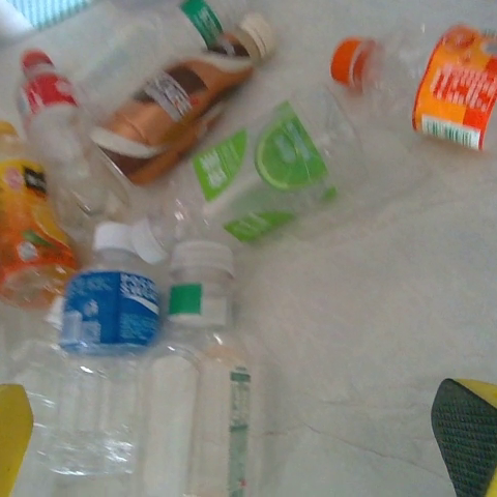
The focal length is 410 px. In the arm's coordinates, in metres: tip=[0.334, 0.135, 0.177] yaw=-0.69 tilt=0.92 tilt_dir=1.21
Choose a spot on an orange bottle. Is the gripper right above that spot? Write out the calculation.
Orange bottle: at (148, 135)
Spot straight below the gripper: (346, 410)
Error right in the picture ≈ -0.109 m
Error up in the picture ≈ 0.189 m
Picture right, in the arm's axes = (cos(yaw), sin(yaw)) = (cos(-0.69), sin(-0.69)) = (0.771, -0.637)
Picture up, in the arm's axes = (-sin(yaw), cos(yaw)) = (0.637, 0.771)
Move = error right × picture right + error up × picture up = -0.109 × (0.771, -0.637) + 0.189 × (0.637, 0.771) = (0.036, 0.215) m
Goal = tip + move = (0.334, 0.135) + (0.036, 0.215) = (0.370, 0.350) m
Distance to move = √(0.036² + 0.215²) = 0.218 m
Lined up (within 0.02 m)? 0.218 ≥ 0.02, so no
